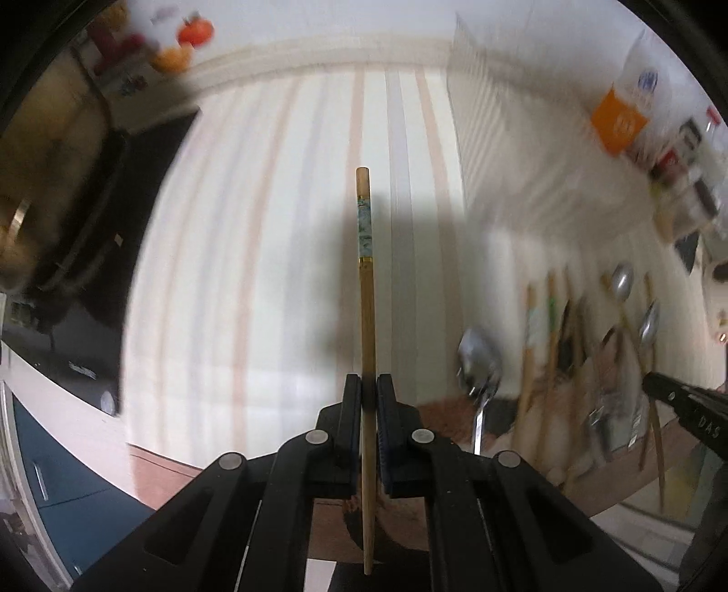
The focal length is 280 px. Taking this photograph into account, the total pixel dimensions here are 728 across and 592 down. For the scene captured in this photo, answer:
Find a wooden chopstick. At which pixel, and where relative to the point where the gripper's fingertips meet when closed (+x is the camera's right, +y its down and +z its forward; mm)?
(366, 291), offset (0, -42, -10)

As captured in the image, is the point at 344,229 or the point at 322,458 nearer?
the point at 322,458

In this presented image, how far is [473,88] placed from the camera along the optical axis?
0.266 m

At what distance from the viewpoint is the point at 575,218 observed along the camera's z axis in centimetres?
22.7

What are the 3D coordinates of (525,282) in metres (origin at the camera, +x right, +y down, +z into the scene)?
(0.138, -0.023, 0.213)

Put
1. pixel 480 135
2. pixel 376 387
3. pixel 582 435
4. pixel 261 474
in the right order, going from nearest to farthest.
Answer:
pixel 261 474 < pixel 376 387 < pixel 582 435 < pixel 480 135

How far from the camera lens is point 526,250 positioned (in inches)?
8.63

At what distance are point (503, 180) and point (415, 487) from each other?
10.79 inches

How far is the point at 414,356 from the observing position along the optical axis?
203 millimetres

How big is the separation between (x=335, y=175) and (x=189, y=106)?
307 millimetres

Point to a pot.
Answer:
[27, 218]

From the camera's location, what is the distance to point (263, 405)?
0.196 meters

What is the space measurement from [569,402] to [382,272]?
20.4cm

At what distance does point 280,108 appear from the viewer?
263mm

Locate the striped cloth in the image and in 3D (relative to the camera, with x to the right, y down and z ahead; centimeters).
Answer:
[272,227], at (-8.1, -7.1, 22.6)

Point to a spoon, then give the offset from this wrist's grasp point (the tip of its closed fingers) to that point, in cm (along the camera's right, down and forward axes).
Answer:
(478,359), offset (8.7, 0.4, 7.1)

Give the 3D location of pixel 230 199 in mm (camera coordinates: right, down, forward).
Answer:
(-132, -107, 234)

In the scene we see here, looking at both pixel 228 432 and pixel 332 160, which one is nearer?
pixel 228 432

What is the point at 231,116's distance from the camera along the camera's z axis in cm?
26.4

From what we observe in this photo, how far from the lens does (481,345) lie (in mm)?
203

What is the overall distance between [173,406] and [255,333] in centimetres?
10.8
